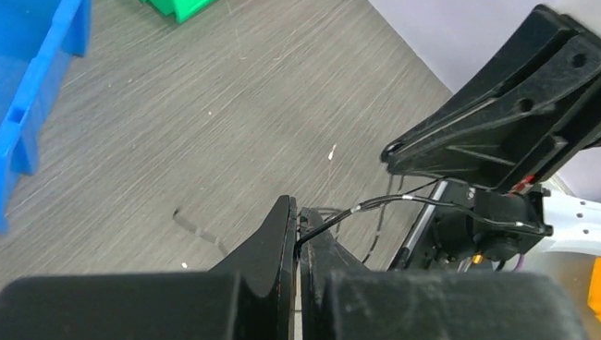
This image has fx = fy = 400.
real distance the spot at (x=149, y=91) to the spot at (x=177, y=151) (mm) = 75
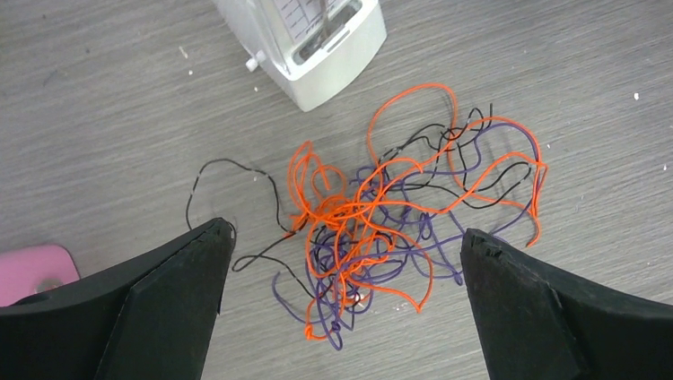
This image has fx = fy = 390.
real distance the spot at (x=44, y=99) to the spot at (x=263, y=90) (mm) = 183
